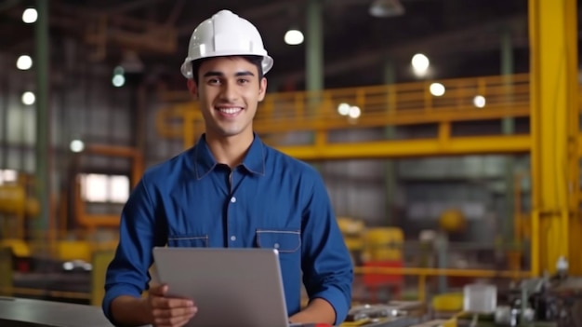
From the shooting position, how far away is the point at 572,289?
632 centimetres

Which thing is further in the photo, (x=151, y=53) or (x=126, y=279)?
(x=151, y=53)

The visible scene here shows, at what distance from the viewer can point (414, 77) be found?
2594 cm

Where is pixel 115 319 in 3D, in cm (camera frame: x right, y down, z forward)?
(-53, 47, 230)

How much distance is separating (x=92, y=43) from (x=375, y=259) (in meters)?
9.77

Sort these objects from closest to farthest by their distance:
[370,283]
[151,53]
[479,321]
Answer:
1. [479,321]
2. [370,283]
3. [151,53]

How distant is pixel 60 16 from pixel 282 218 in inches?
771

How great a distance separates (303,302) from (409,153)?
9.26 meters

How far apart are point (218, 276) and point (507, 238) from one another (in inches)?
963

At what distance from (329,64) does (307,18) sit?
6769mm

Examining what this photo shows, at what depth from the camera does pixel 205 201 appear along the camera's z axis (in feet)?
7.80

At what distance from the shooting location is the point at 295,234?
2373 mm

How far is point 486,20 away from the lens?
73.0ft

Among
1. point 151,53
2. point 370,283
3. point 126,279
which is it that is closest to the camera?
point 126,279

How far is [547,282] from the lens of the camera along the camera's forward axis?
21.5ft

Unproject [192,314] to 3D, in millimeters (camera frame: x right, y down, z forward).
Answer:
(-265, 407, 2059)

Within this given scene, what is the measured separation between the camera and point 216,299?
2074 mm

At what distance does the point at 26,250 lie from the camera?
16062mm

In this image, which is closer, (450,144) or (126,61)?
(450,144)

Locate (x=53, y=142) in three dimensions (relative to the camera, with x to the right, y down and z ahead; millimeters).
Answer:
(-7800, -702, 25016)

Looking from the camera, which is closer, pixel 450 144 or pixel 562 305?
pixel 562 305

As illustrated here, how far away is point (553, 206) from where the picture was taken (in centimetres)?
812

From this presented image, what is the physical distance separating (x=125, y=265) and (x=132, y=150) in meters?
24.7
